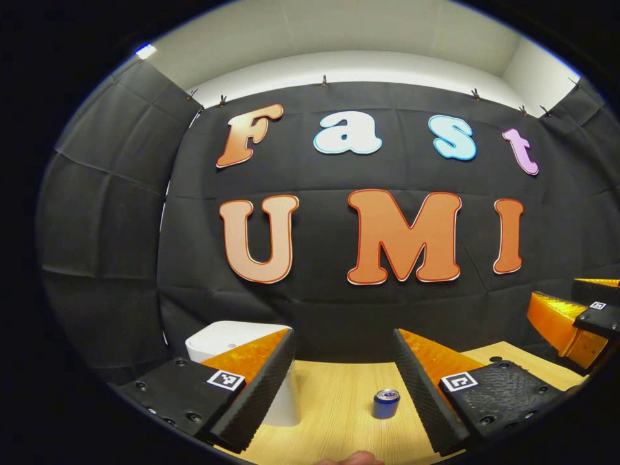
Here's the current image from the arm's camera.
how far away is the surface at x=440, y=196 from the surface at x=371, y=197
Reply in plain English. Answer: Best guess: 23.4 centimetres.
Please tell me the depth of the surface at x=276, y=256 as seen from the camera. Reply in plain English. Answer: I'd estimate 67.5 centimetres.
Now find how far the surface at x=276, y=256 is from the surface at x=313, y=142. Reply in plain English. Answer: Roughly 48.1 centimetres in a straight line.
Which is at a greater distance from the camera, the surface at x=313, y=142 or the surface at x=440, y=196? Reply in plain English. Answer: Farther: the surface at x=313, y=142
